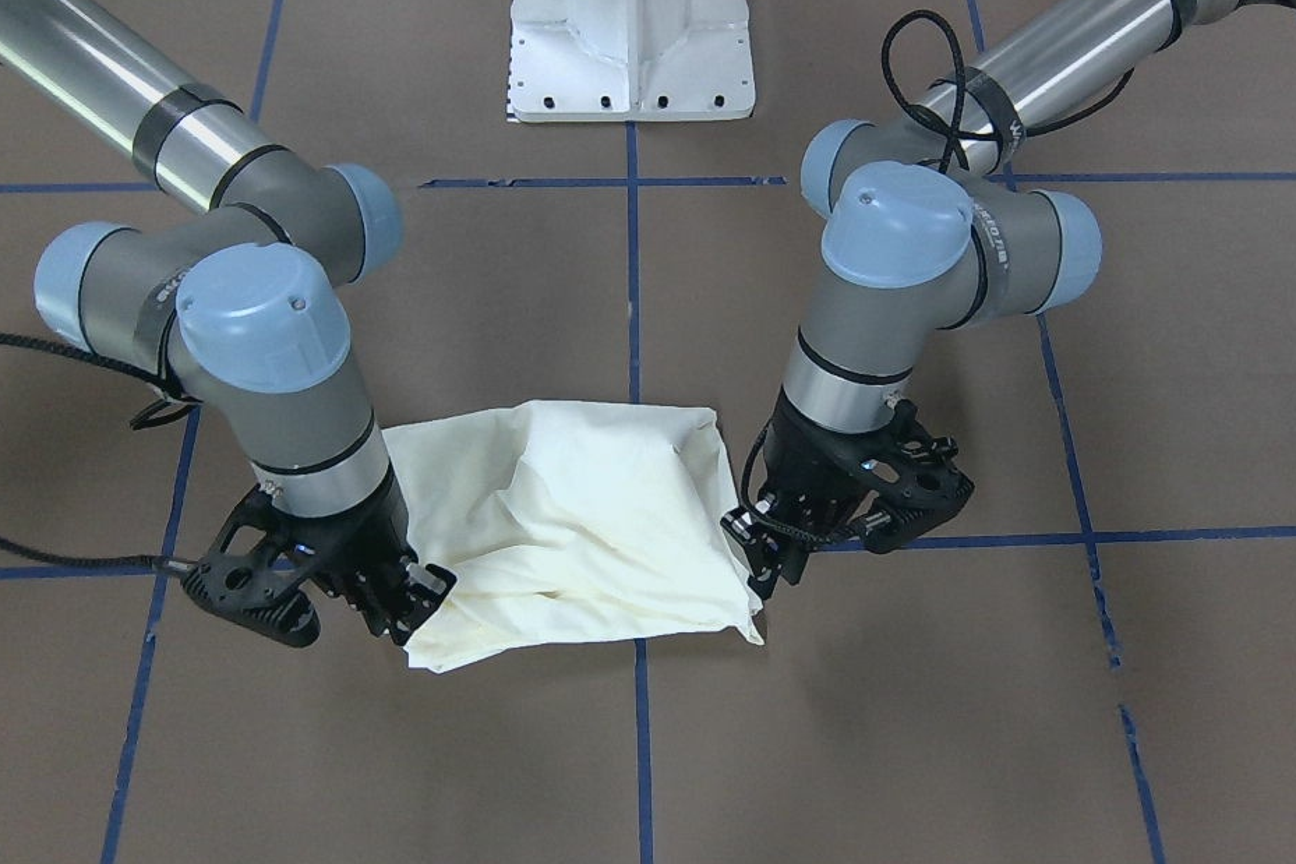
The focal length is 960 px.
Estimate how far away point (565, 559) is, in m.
0.78
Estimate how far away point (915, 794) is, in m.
0.76
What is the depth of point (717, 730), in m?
0.77
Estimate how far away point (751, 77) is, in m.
1.05
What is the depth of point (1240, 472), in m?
0.89
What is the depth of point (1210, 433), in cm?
91.8
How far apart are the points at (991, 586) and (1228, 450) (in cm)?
27.6
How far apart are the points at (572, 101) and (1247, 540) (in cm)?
78.8
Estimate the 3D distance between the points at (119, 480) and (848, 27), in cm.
89.1
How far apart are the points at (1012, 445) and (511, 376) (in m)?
0.47
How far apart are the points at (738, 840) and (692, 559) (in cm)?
21.9
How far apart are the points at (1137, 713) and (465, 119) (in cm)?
86.1
